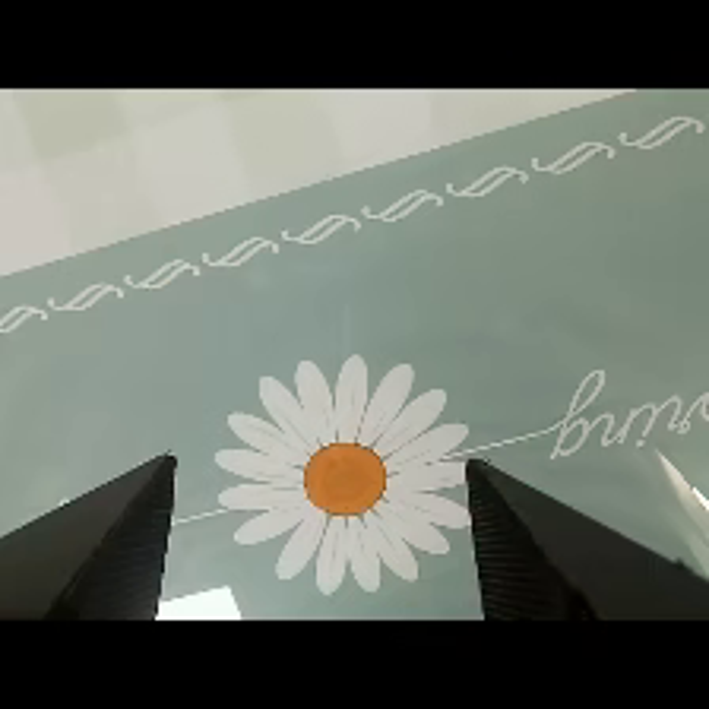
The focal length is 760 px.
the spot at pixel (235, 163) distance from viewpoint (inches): 12.3
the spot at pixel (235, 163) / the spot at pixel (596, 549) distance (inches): 10.1
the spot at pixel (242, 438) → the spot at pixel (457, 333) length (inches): 4.3
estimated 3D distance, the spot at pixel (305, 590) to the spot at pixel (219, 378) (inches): 4.6
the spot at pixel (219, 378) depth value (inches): 13.4
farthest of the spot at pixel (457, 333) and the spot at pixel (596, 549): spot at pixel (457, 333)
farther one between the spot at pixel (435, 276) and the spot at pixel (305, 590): spot at pixel (305, 590)
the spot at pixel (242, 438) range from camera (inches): 13.8
